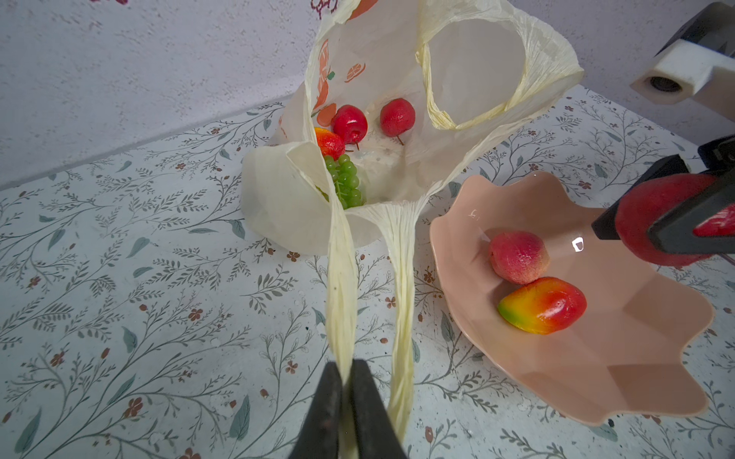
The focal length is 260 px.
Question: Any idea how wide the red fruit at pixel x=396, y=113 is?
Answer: About 5.8 cm.

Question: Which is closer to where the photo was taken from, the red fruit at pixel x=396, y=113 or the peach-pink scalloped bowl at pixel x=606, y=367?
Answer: Going with the peach-pink scalloped bowl.

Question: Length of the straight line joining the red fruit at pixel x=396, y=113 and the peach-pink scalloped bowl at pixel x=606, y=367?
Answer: Roughly 38.0 cm.

